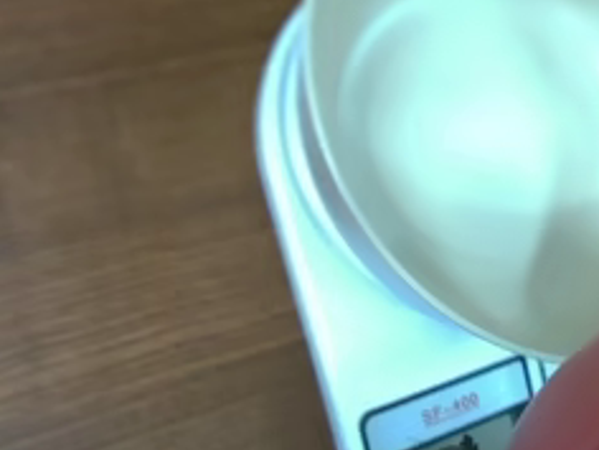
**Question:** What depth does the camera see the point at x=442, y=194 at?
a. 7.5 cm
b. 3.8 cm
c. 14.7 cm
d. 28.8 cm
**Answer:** d

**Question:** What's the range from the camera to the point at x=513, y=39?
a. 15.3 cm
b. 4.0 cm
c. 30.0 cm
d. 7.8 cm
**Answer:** c

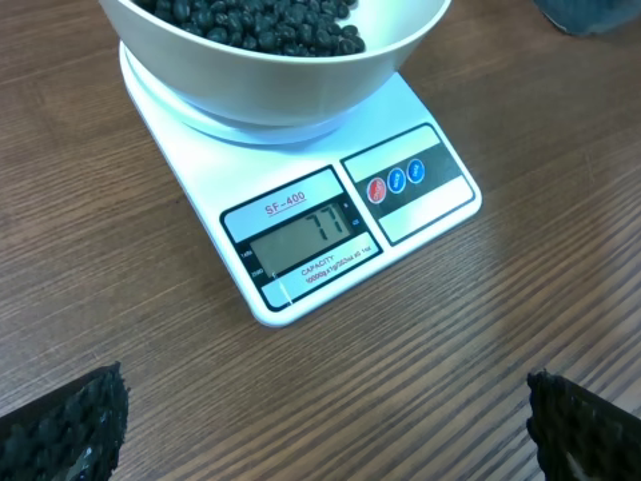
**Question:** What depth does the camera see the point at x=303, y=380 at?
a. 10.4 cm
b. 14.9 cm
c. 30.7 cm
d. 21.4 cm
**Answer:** d

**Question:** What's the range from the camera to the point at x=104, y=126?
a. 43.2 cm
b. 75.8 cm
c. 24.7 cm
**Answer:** c

